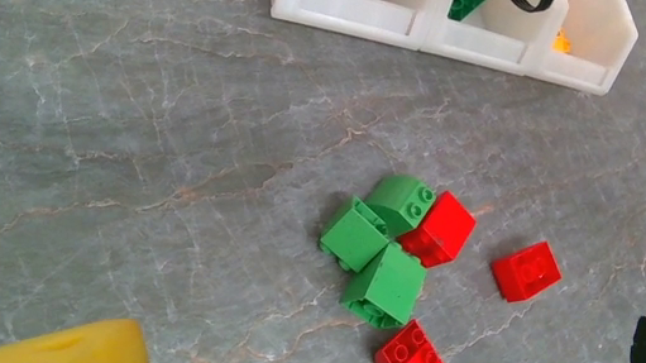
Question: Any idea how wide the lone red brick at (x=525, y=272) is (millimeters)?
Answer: 35 mm

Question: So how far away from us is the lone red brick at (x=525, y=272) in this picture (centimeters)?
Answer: 37.1 cm

